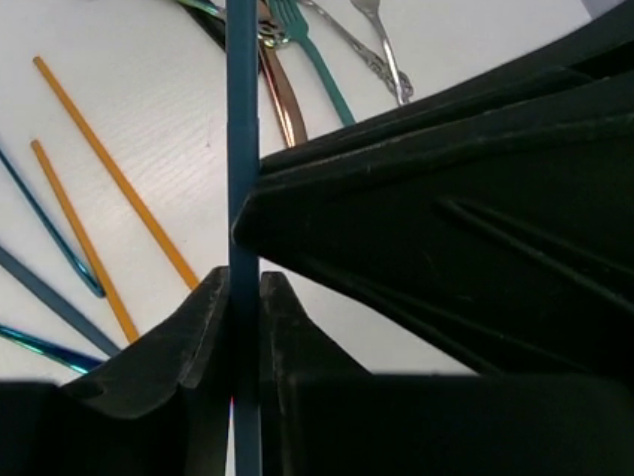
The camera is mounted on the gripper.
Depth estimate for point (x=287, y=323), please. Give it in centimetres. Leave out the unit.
10.4

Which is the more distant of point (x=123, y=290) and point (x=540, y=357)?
point (x=123, y=290)

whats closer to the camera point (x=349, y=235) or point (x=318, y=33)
point (x=349, y=235)

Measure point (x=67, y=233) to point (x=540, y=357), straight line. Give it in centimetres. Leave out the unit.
28.0

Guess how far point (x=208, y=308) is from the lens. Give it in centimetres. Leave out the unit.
11.3

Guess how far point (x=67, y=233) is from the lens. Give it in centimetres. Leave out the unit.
31.8

